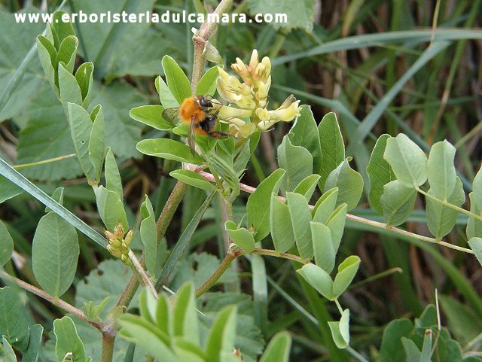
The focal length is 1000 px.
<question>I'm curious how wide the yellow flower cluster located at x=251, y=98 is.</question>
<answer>2.0 centimeters.</answer>
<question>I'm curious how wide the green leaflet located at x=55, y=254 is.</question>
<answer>1.4 centimeters.</answer>
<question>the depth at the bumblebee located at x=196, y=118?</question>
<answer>27.5 centimeters.</answer>
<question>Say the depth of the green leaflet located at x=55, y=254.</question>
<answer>29.3 centimeters.</answer>
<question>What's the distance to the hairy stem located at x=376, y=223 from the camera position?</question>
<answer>28.7 centimeters.</answer>
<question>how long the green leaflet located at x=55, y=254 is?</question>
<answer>2.5 centimeters.</answer>
